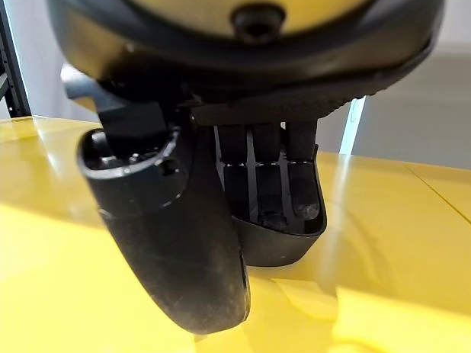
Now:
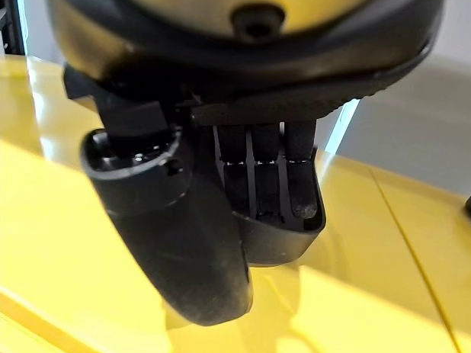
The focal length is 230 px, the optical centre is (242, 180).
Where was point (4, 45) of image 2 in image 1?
[9, 109]
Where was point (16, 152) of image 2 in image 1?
[38, 220]
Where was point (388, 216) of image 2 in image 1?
[459, 220]
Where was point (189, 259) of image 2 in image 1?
on the gripper
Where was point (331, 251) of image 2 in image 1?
[427, 280]
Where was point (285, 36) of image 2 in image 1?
on the gripper
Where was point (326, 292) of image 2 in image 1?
[451, 340]
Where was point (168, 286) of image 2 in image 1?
on the gripper
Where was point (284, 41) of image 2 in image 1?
on the gripper
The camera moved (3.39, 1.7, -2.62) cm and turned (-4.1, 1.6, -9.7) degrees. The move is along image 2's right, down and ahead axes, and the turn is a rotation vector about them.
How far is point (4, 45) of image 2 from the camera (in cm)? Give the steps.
In image 1: (9, 109)
Lens distortion: too large to triangulate
Depth ~ 58.6 cm
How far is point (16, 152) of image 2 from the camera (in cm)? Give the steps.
In image 1: (38, 220)
Lens distortion: small
With the camera's turn undone = (38, 220) rotated by (4.1, -1.6, 9.7) degrees = (25, 168)
Disparity in y = 168 - 152 = 16 px
Pixels from centre = 168 - 180 = -12 px
Depth = (focal length * move down - pixels from centre * move ahead) / disparity = (230 * 1.7 - (-12) * (-2.62)) / 16 = (391 - 31.44) / 16 = 359.56 / 16 = 22.5 cm
